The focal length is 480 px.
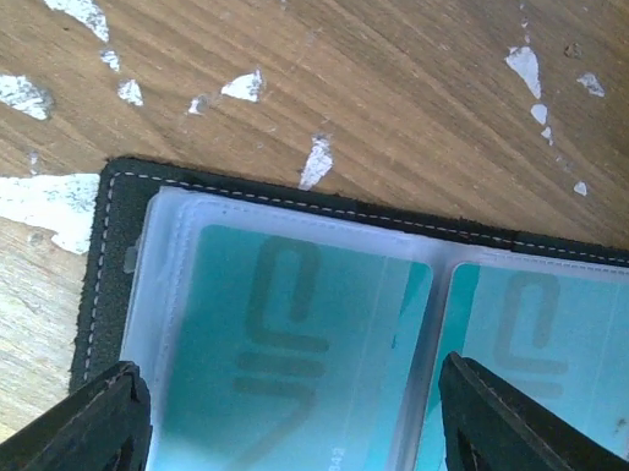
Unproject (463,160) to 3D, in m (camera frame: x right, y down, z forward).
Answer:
(0.037, -0.019, 0.121)

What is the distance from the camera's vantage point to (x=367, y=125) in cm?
11.4

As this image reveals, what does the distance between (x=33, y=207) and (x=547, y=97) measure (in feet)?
0.414

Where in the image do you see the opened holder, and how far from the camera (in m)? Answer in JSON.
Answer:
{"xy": [96, 295], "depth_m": 0.105}

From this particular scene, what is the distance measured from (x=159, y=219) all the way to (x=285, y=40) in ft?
0.162

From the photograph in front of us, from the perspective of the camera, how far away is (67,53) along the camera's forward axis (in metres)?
0.099

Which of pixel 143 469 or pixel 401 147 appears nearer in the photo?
pixel 143 469

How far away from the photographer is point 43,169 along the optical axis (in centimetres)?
10.2

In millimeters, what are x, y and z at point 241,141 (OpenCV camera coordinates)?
(-17, -22, 109)

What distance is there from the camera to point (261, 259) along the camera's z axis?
10.3cm

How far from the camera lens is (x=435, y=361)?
0.376 ft

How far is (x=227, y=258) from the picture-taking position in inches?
3.97

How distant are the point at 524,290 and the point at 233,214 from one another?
72mm

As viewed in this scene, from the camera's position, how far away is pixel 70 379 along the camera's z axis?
0.109 m

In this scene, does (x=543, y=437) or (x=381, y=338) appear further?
(x=381, y=338)

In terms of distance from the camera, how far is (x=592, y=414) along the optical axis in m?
0.124
